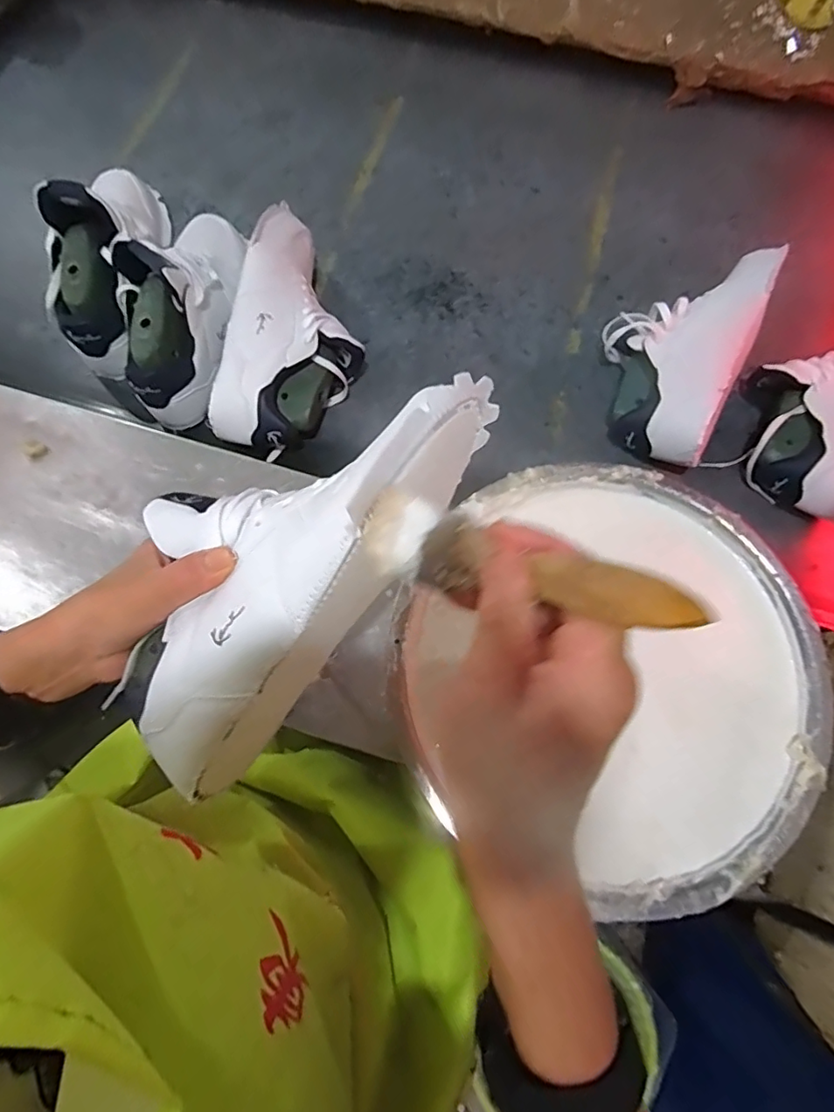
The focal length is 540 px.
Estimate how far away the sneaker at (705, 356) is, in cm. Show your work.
Edges: (783, 245), (682, 468)
Real size across the line of sight ≈ 27.1 cm
Size in the image = √((783 - 682)² + (468 - 245)²) = 245 px
Depth = focal length × real size / size in the image = 540 × 27.1 / 245 = 59.7 cm
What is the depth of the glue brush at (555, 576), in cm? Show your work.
Edges: (368, 513), (709, 624)
Real size across the line of sight ≈ 14.1 cm
Size in the image = √((709 - 368)² + (624 - 513)²) = 359 px
Depth = focal length × real size / size in the image = 540 × 14.1 / 359 = 21.2 cm
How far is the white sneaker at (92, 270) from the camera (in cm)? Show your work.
Edges: (99, 174), (120, 381)
Real size across the line of sight ≈ 23.7 cm
Size in the image = √((120 - 99)² + (381 - 174)²) = 208 px
Depth = focal length × real size / size in the image = 540 × 23.7 / 208 = 61.5 cm
